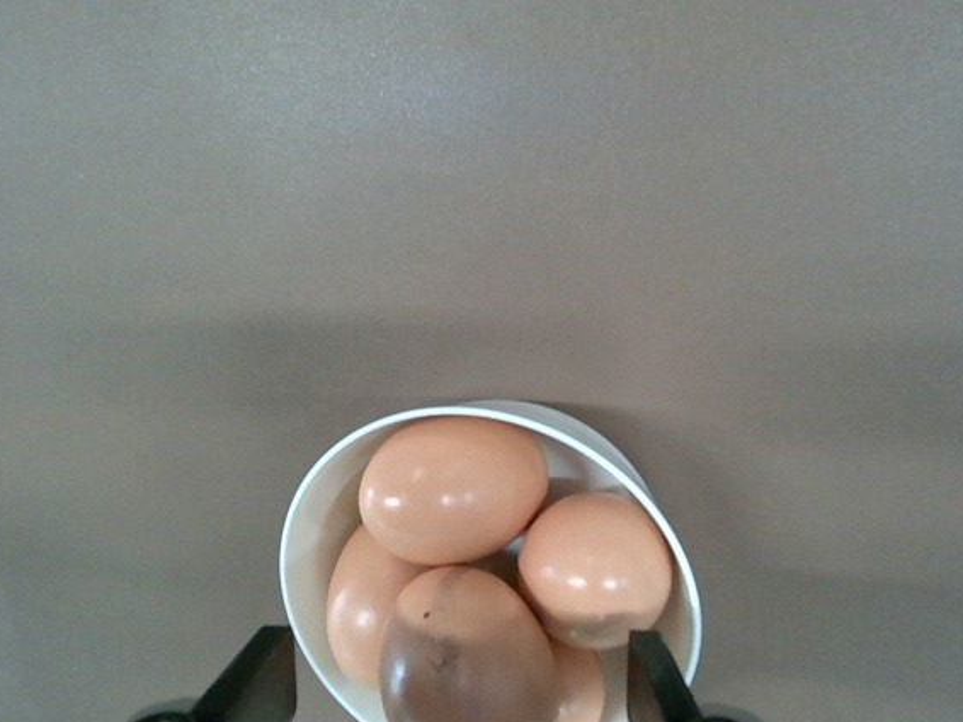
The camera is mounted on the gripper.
The side of the gripper that the bowl @ (310, 513) is on is the left.
The approach-axis offset between the TCP and the bowl @ (310, 513) is 3.4 cm.
In the gripper's frame, the bowl @ (310, 513) sits relative to its pointing line, up or down, at 2.6 cm up.
From the end effector fingertips to the top egg @ (468, 683) it is 1.5 cm.
